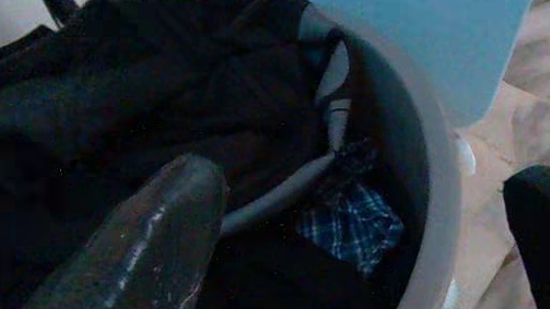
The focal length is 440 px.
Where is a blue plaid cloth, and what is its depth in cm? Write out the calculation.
Pixel: (355, 225)
Opposite edges: (320, 201), (391, 248)
Apparent size = sqrt((391 - 320)^2 + (248 - 201)^2) = 85 px
True size ≈ 5.1 cm
Depth = focal length * true size / apparent size = 440 * 5.1 / 85 = 26.4 cm
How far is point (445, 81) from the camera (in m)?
0.345
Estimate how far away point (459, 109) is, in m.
0.359
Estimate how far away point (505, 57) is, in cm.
31.5
